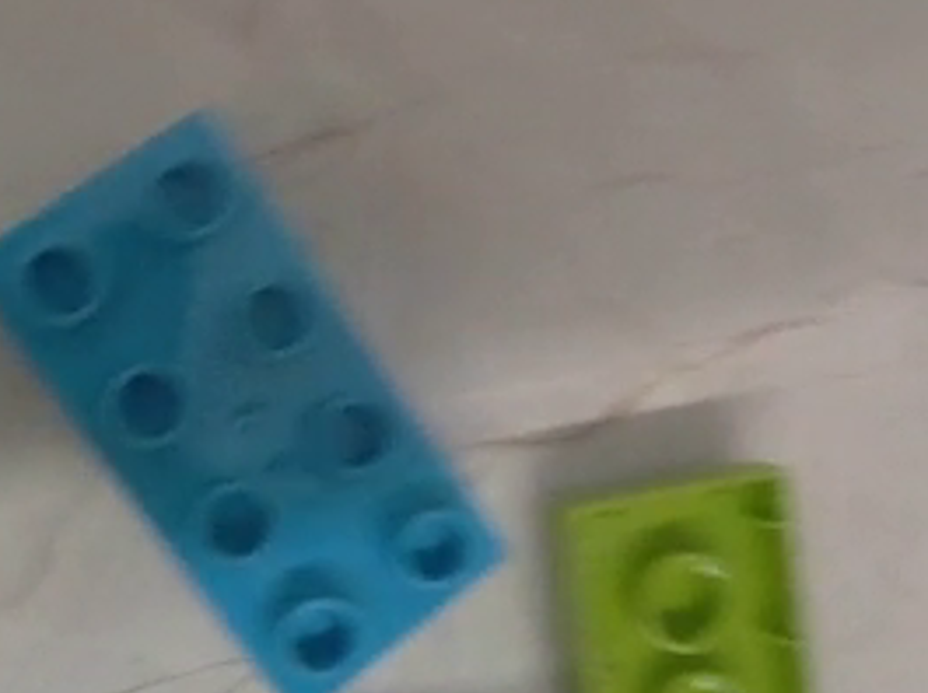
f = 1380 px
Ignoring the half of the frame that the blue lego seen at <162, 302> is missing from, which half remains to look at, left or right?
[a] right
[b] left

[b]

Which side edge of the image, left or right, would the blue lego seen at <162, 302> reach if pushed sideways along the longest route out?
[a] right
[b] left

[a]

